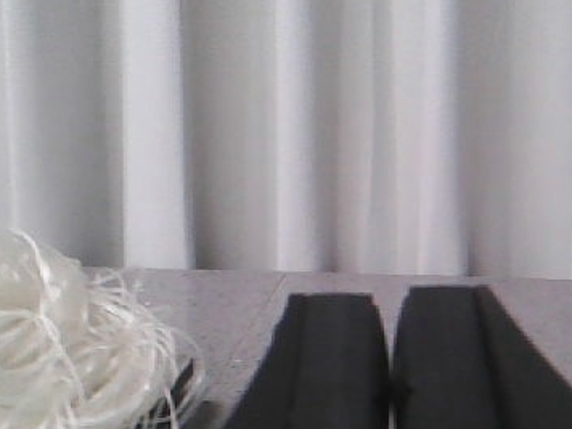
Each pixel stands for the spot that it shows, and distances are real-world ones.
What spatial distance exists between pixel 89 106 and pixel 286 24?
223 millimetres

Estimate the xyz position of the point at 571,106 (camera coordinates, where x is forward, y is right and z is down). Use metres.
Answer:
(0.706, 0.263, -0.098)

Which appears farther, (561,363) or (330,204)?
(330,204)

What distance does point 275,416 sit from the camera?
0.081m

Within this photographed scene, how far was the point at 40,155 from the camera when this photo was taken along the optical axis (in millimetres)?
792

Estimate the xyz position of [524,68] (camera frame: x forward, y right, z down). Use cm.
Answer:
(71.1, 22.2, -13.5)

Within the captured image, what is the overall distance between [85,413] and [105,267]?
430mm

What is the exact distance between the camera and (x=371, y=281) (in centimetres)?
72.9

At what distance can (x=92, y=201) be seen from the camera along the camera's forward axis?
828mm

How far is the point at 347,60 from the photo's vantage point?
0.742m

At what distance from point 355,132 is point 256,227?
0.452ft

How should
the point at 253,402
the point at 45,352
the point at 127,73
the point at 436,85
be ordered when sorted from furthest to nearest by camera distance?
the point at 127,73, the point at 436,85, the point at 45,352, the point at 253,402

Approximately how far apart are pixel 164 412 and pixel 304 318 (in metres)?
0.350

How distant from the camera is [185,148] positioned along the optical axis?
0.769 metres

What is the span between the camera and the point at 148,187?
2.570 ft

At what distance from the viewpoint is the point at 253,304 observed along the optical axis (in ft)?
2.232

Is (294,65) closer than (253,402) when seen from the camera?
No

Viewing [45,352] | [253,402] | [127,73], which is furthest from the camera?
[127,73]

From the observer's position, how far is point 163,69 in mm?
750

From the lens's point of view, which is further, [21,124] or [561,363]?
[21,124]

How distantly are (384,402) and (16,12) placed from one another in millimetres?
746

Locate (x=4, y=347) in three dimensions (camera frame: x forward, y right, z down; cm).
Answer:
(37.7, -12.4, 5.8)

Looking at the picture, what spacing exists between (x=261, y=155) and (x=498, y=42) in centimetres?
25.3
